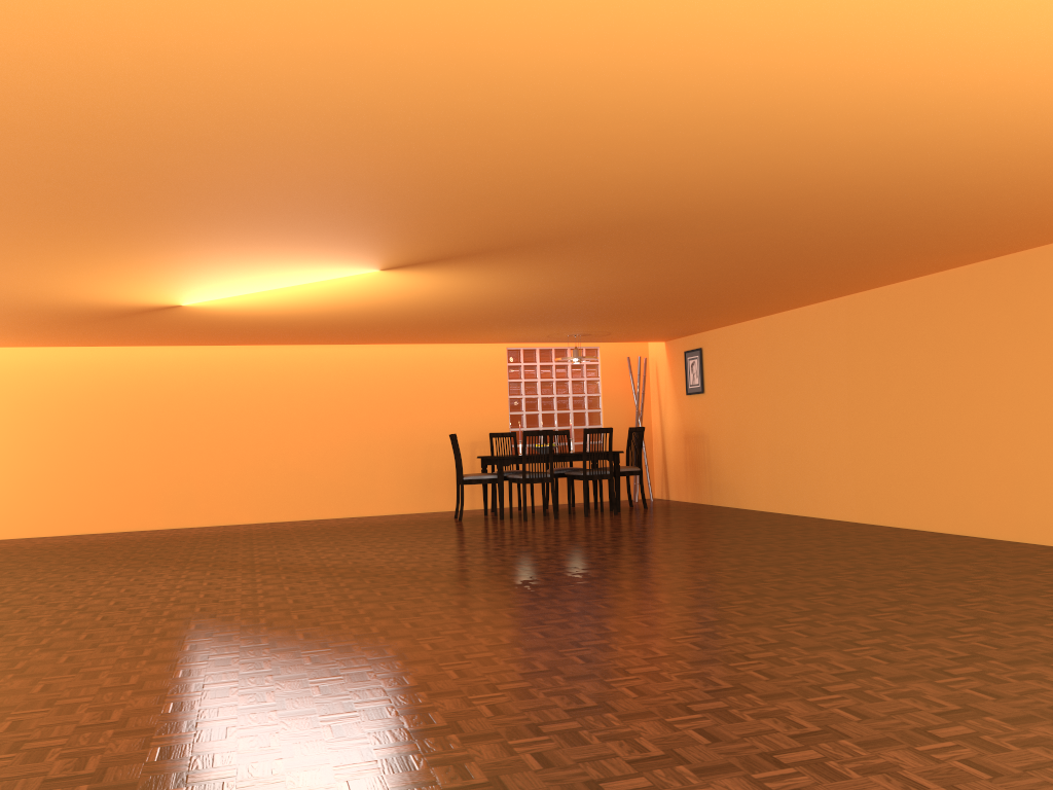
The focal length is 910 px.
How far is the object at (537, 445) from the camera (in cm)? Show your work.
Edges: (528, 445), (563, 445)
Physical size ≈ 33.2 cm
Size in pixels = 563 − 528 = 35 px
Depth = focal length × physical size ÷ size in pixels = 910 × 33.2 ÷ 35 = 863.2 cm
